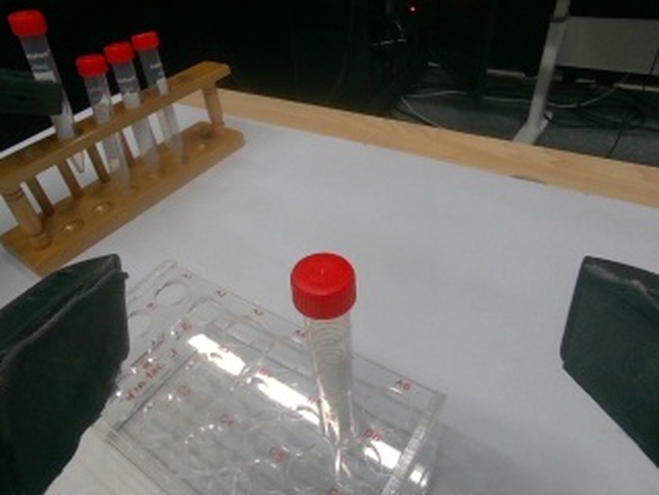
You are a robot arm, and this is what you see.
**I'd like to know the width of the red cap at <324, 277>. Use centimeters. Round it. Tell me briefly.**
The width of the red cap at <324, 277> is 2cm.

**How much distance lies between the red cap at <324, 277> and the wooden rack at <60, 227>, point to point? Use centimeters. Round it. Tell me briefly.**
From the red cap at <324, 277> to the wooden rack at <60, 227> it is 32cm.

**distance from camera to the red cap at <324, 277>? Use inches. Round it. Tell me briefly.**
From the viewpoint of this photo, the red cap at <324, 277> is 6in away.

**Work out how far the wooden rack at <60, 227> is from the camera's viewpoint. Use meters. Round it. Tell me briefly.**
The wooden rack at <60, 227> has a depth from the camera of 0.38m.

